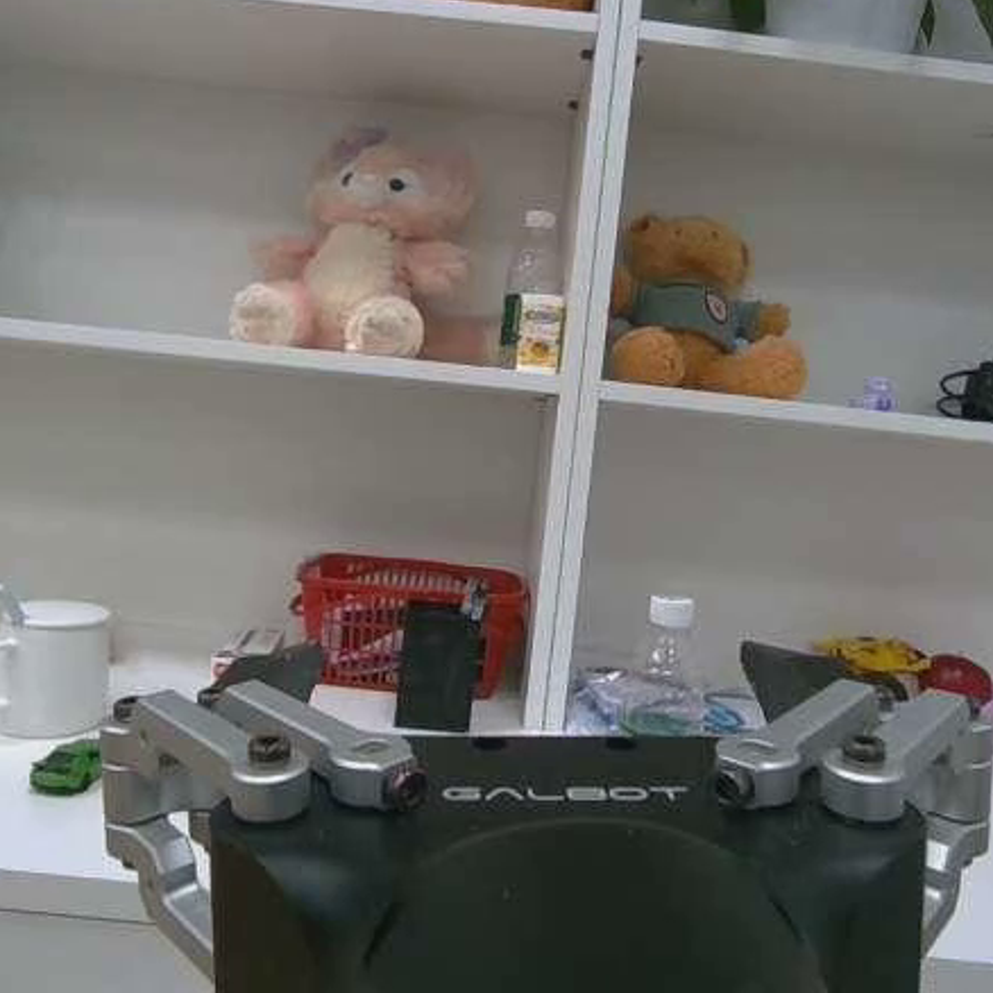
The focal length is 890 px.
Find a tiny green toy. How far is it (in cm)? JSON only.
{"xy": [71, 767], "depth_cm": 62.6}
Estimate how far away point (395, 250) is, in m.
0.961
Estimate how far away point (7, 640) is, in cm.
70.4
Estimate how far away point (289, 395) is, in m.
1.078
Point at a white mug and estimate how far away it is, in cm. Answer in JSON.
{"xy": [51, 658], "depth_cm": 70.9}
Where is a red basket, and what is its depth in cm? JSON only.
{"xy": [352, 597], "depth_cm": 91.6}
